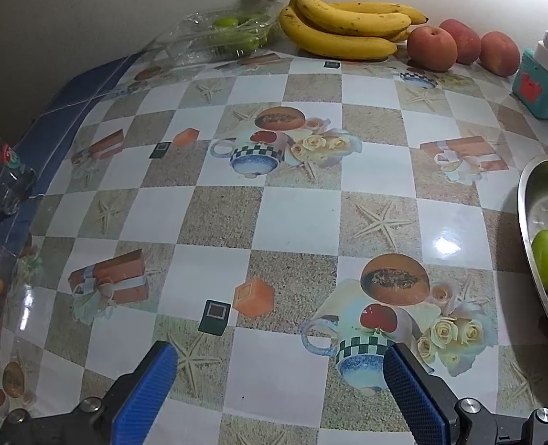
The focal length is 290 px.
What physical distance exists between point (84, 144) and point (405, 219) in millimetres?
413

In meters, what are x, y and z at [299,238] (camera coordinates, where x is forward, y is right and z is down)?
(0.225, 0.020, 0.012)

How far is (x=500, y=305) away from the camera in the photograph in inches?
6.77

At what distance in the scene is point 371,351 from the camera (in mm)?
173

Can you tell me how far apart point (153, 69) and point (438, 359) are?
0.554 metres

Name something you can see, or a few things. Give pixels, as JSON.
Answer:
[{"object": "tray", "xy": [532, 198]}, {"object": "glass", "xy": [0, 179]}]

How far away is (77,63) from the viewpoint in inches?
20.50

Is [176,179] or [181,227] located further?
[176,179]

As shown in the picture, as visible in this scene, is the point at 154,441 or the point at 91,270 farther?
the point at 91,270

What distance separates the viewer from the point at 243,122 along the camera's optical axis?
0.306 m

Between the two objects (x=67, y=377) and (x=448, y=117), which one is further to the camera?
(x=448, y=117)

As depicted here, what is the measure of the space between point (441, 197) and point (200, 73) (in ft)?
1.156

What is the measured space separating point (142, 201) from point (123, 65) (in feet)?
1.358

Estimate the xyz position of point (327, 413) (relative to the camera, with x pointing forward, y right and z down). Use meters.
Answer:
(0.156, 0.035, 0.121)

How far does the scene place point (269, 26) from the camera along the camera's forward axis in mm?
359

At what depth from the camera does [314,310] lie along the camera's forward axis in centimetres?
19.4

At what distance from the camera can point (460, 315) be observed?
0.575 ft

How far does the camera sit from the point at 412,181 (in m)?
0.240
